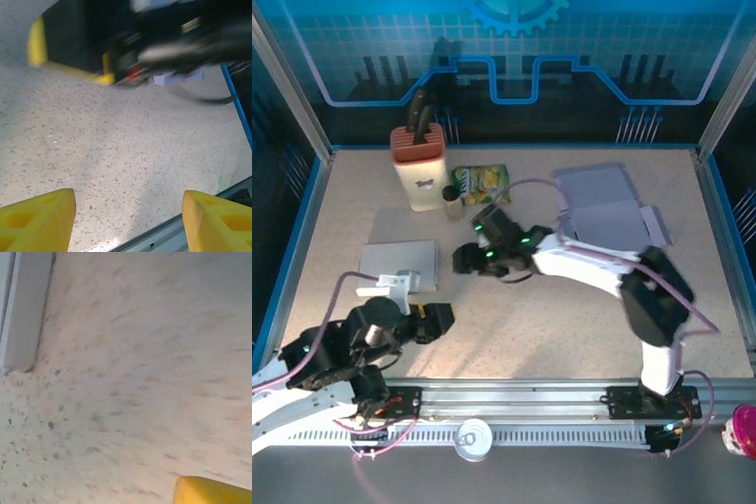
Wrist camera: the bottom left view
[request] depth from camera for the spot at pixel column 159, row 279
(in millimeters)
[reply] Approximately 182 millimeters.
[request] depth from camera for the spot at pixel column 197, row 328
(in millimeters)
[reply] Approximately 178 millimeters.
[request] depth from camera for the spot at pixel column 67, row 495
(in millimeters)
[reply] Approximately 217 millimeters.
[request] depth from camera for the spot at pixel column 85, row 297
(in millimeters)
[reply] Approximately 198 millimeters.
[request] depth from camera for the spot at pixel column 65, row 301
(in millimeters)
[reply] Approximately 203 millimeters.
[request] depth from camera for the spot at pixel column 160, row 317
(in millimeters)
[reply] Approximately 184 millimeters.
